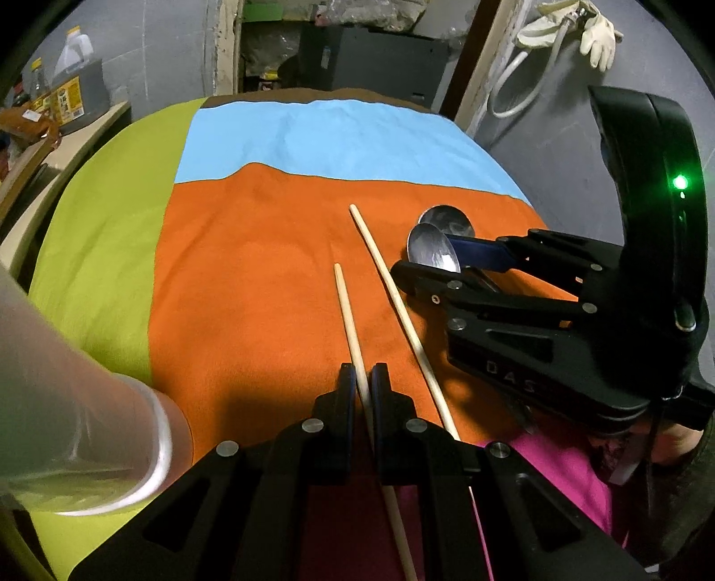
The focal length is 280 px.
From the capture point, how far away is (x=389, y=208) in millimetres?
188

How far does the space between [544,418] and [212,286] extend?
0.665ft

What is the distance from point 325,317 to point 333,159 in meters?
0.140

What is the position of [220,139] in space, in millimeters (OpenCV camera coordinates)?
(-119, -139, 183)

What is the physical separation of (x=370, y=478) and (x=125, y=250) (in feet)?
0.606

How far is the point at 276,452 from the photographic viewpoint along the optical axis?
66 mm

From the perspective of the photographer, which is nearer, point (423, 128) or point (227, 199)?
point (227, 199)

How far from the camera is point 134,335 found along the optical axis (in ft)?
0.347

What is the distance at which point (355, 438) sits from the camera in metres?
0.109

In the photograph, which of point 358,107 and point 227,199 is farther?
point 358,107

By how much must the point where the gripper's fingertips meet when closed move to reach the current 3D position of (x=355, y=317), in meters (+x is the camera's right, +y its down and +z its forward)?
(-0.002, -0.027, 0.008)

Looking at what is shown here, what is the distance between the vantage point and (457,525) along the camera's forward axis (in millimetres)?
41

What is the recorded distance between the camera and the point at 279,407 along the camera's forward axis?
109mm

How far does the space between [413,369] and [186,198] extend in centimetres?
17.6

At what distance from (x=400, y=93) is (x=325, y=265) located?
1124 millimetres

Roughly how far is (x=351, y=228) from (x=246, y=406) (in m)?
0.119

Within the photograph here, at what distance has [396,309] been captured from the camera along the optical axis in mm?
147

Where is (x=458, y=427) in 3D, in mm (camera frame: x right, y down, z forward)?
(49, 62, 120)

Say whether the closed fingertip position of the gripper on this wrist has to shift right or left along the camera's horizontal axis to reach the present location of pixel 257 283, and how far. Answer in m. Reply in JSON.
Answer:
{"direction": "left", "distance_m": 0.052}

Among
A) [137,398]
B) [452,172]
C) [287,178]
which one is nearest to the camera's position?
[137,398]

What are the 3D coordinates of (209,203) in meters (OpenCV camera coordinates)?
(-0.095, -0.063, 0.148)

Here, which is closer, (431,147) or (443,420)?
(443,420)

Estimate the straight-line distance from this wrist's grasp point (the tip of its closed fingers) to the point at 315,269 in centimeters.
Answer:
6.0

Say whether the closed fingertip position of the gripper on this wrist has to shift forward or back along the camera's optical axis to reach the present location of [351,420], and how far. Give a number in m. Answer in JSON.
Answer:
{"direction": "back", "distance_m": 0.047}

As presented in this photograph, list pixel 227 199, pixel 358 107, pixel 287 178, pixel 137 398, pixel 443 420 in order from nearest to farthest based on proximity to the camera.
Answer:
1. pixel 137 398
2. pixel 443 420
3. pixel 227 199
4. pixel 287 178
5. pixel 358 107

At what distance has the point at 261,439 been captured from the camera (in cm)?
10.1

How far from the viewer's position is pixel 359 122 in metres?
0.246
